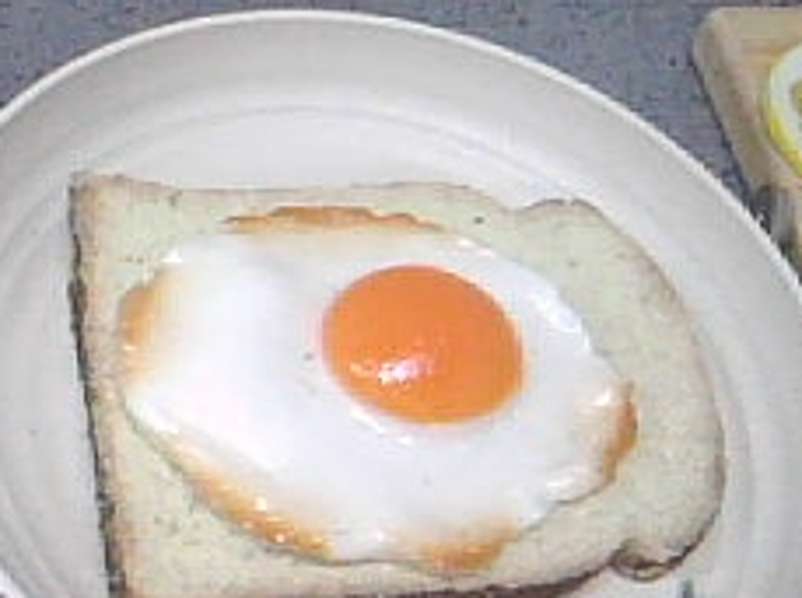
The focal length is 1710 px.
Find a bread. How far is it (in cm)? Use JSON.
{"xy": [190, 575], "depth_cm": 32.3}
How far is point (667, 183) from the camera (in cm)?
39.4
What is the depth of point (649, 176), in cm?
39.6
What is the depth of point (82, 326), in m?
0.35
